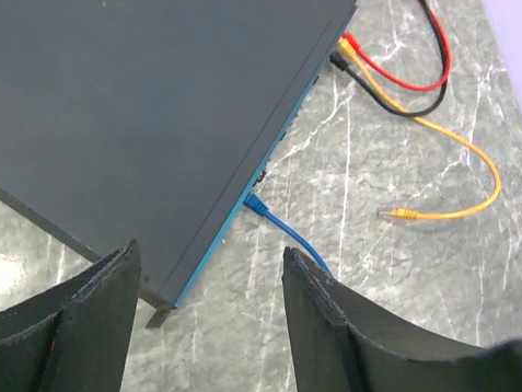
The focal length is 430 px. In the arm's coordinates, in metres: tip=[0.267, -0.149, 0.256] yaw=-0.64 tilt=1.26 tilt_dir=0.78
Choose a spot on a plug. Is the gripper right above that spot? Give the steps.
Plug: pixel (254, 205)
Spot straight below the gripper: (98, 313)
Error right in the image ≈ 0.135 m
Error up in the image ≈ 0.110 m
Image right, in the arm's axes = (cos(yaw), sin(yaw)) = (cos(-0.64), sin(-0.64)) = (0.802, -0.597)
Image up, in the arm's axes = (-sin(yaw), cos(yaw)) = (0.597, 0.802)
Move = error right * image right + error up * image up = 0.135 * (0.802, -0.597) + 0.110 * (0.597, 0.802) = (0.174, 0.008) m
New position = tip + move = (0.267, -0.149) + (0.174, 0.008) = (0.441, -0.141) m
Length of the move = sqrt(0.174^2 + 0.008^2) = 0.174 m
Lined up (within 0.02 m)? 0.174 >= 0.02, so no
